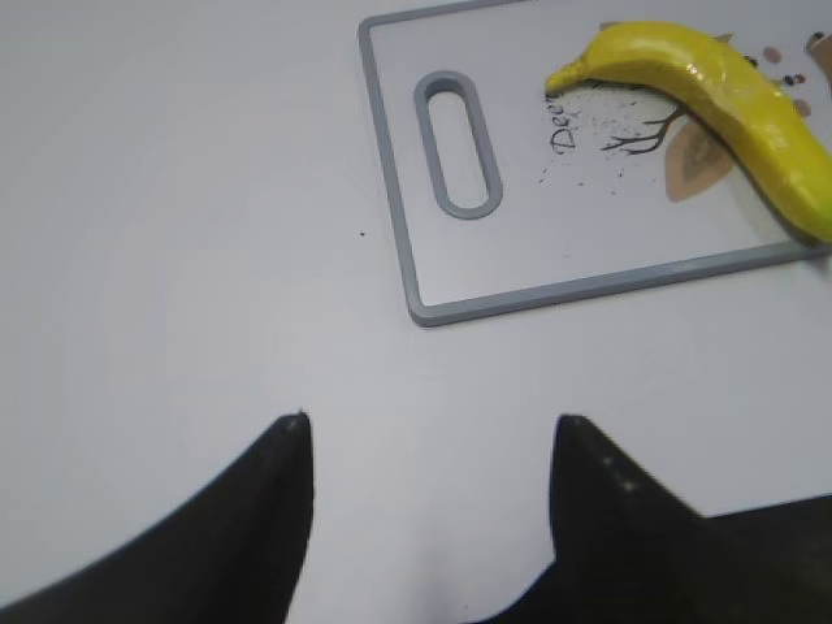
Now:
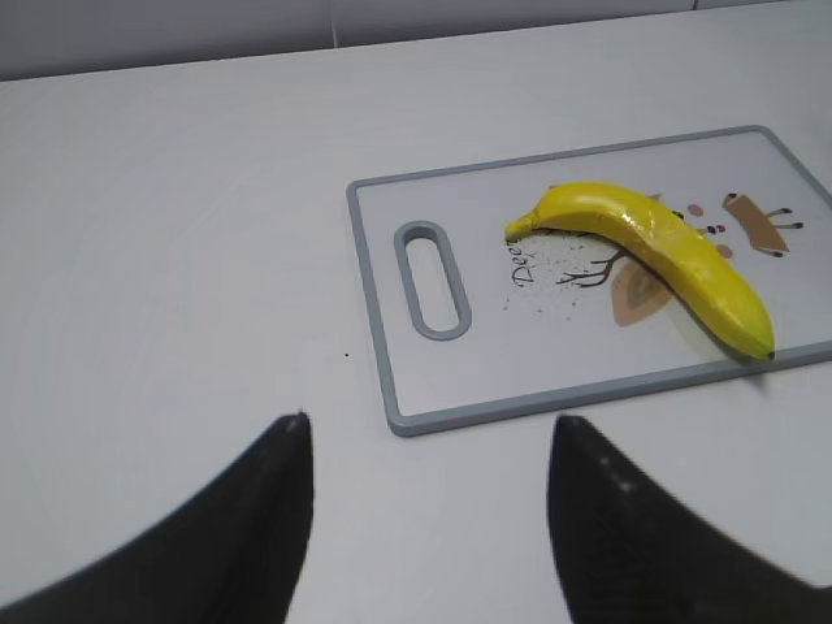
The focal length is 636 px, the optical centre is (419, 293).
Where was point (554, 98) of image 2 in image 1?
out of view
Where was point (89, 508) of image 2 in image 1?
[102, 397]
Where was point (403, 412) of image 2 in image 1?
[425, 301]
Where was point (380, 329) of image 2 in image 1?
[399, 205]
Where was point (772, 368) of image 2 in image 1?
out of view
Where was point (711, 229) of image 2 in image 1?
[789, 80]
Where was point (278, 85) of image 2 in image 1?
out of view
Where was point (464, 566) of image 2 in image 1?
[489, 461]
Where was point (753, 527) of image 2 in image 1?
[799, 426]
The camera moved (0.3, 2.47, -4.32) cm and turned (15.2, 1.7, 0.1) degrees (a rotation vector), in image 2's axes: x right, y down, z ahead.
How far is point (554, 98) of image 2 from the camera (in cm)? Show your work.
Same point in image 1: out of view, so can't triangulate
Estimated depth: about 58.9 cm
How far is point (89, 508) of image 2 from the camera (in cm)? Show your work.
Same point in image 1: (102, 397)
Lens distortion: small
Corrected for the turn = (102, 397) rotated by (-15.2, -1.7, -0.1) degrees = (50, 587)
Parallax in y = 587 - 508 = 79 px
Pixels from centre = 587 - 293 = 294 px
Depth = (focal length * move down - pixels from centre * move ahead) / parallax = (636 * 2.47 - 294 * (-4.32)) / 79 = (1570.92 - (-1270.08)) / 79 = 2841 / 79 = 36.0 cm
